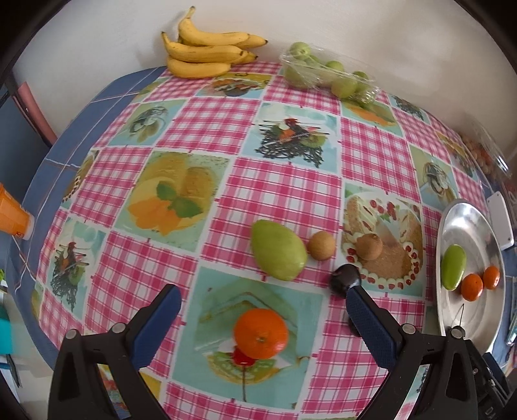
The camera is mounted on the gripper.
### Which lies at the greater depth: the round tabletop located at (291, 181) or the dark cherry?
The round tabletop, by depth.

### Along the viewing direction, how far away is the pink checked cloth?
Maybe 24.3 centimetres.

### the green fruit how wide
Probably around 4.7 centimetres.

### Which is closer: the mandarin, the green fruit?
Pretty sure it's the mandarin.

